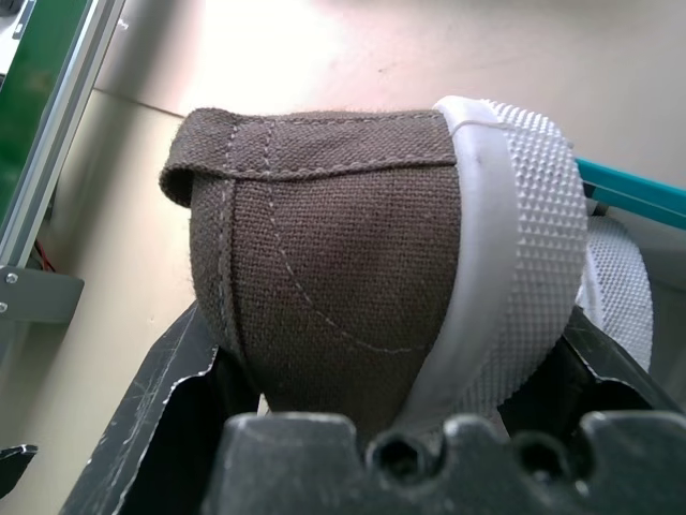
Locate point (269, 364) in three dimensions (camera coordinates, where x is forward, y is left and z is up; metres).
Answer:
(0.065, 0.010, -0.016)

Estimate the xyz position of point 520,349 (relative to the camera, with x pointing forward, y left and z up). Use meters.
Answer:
(0.066, -0.029, -0.014)

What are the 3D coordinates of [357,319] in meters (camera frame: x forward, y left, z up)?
(0.062, -0.003, -0.009)

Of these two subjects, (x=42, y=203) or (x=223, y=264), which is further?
(x=42, y=203)

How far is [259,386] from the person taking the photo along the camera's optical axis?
68 millimetres

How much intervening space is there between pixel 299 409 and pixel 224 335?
1.7 centimetres

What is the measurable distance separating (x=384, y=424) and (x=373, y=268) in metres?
0.027

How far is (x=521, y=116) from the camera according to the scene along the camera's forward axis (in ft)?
0.231

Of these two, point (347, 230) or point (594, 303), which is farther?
point (594, 303)

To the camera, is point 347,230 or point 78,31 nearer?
point 347,230

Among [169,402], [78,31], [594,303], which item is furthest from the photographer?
[78,31]

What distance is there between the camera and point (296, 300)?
62 mm

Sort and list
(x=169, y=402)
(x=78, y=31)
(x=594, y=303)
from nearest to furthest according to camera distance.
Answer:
1. (x=169, y=402)
2. (x=594, y=303)
3. (x=78, y=31)

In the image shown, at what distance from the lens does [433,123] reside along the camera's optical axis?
71 mm

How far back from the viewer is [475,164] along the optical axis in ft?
0.206

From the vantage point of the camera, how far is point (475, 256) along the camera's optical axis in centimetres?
6.0

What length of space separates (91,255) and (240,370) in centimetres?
36.2

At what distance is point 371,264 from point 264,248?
16 millimetres

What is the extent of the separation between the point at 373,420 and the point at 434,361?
14 millimetres

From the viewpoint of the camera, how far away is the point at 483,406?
7.1 cm

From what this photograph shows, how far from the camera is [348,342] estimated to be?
0.063 m

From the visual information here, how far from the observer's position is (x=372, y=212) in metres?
0.062

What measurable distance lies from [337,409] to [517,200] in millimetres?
43
